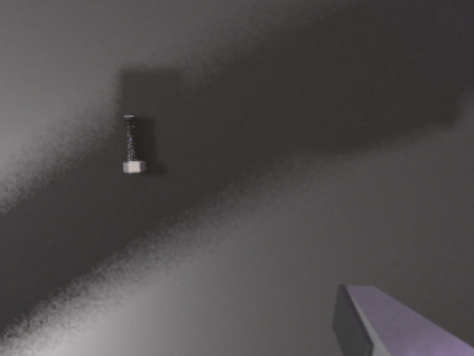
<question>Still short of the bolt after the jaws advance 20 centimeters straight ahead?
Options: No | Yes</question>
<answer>No</answer>
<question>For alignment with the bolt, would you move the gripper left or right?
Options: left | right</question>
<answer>left</answer>
